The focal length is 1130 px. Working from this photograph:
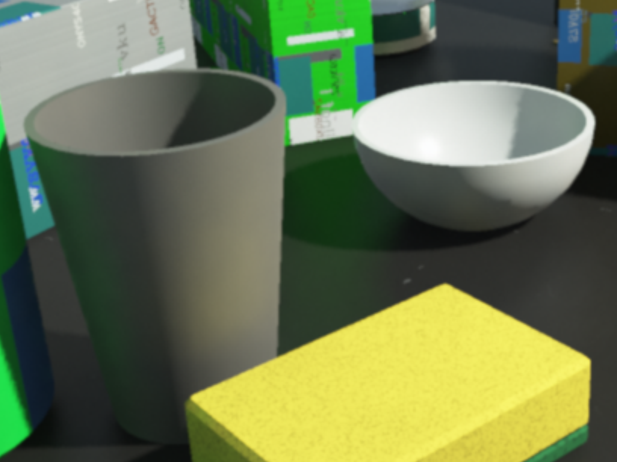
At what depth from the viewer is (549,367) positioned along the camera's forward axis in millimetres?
331

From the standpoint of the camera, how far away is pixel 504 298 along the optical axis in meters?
0.432

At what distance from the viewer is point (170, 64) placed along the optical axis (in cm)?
56.0

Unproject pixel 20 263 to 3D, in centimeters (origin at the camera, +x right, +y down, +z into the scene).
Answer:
(-8.8, 1.0, 35.5)

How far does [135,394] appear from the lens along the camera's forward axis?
1.174ft

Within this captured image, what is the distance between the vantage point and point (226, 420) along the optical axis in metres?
0.320

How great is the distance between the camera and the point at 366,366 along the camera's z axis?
340 mm

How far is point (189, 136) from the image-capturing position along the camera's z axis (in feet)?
1.256

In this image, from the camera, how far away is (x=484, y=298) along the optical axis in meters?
0.433

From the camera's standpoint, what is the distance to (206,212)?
0.322 m
